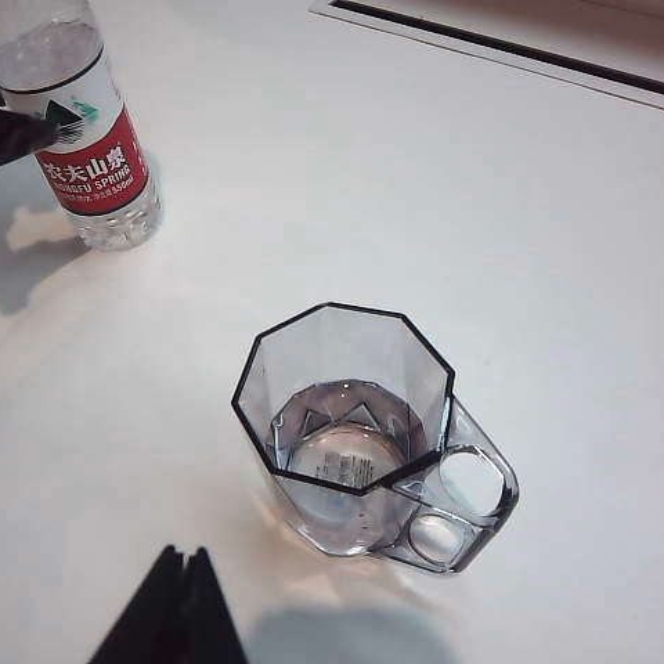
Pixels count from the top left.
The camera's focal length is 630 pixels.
Compute the x-y correction (end-effector frame, no approach) needed to point the gripper at the bottle. Measure in cm.
10.0 to the left and 3.7 up
Give the along-axis distance from the fingertip plane to the bottle. Measure in cm.
27.9
